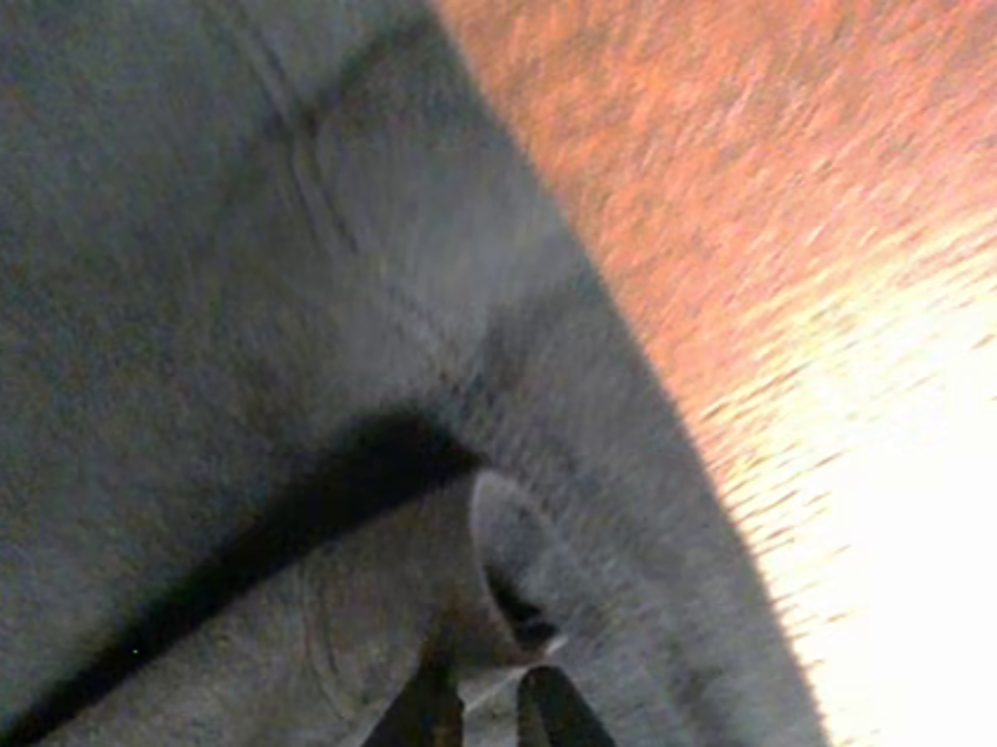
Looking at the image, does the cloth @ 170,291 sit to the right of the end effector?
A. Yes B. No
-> B
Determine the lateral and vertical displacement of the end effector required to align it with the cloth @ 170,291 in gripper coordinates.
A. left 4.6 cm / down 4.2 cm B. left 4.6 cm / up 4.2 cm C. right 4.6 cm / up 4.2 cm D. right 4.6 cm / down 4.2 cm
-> B
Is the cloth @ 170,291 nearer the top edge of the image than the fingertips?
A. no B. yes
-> B
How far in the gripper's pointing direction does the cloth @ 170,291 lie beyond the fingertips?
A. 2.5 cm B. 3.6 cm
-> B
